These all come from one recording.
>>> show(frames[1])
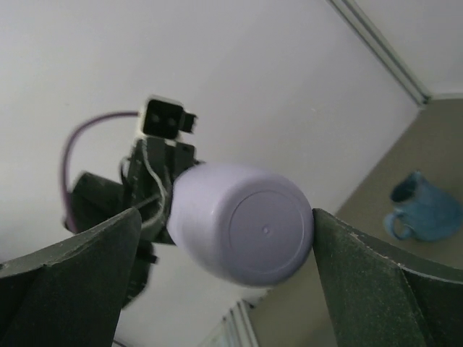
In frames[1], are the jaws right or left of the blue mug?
Left
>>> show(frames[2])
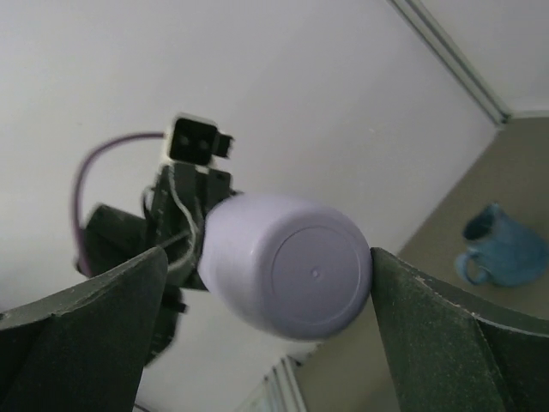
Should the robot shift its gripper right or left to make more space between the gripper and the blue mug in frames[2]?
Left
